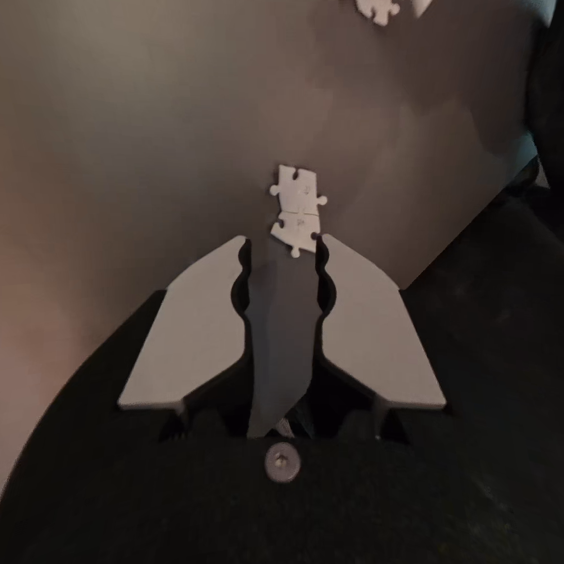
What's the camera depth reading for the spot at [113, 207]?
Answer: about 5.0 in
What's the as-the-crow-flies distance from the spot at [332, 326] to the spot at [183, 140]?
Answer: about 4.5 in
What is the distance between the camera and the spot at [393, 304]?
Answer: about 3.5 in
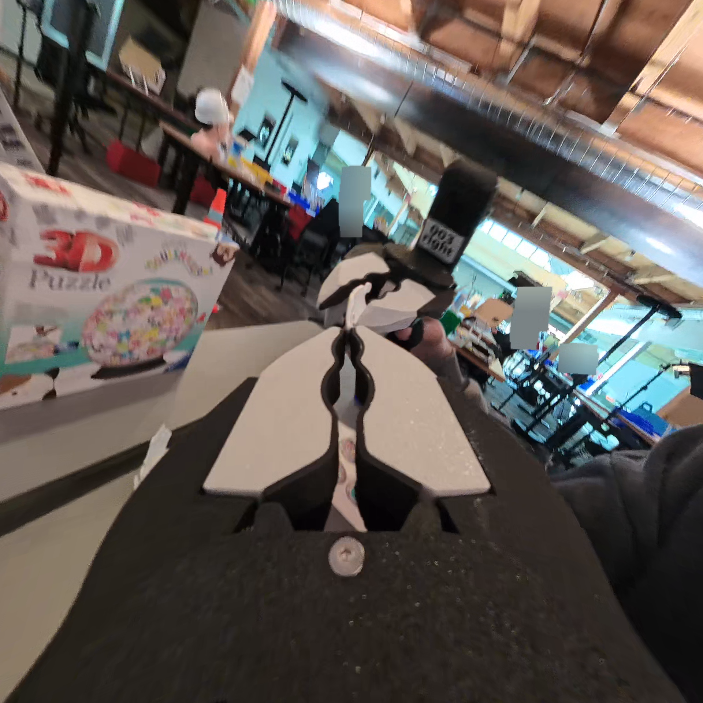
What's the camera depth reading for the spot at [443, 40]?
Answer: about 129.9 in
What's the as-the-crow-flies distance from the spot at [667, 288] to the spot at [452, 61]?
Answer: about 192.7 in
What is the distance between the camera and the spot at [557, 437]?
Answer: about 137.0 in
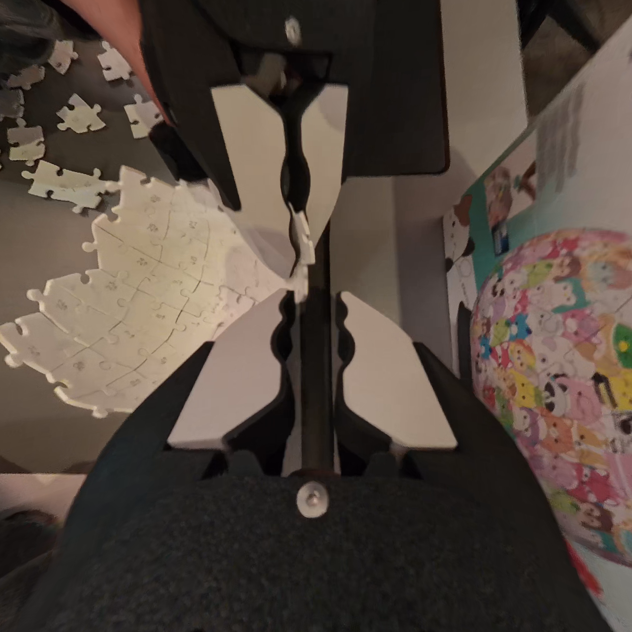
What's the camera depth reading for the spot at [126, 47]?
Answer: about 3.8 in
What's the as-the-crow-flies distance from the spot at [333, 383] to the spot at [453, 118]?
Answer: about 9.1 in
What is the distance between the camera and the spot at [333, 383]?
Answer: about 7.6 in
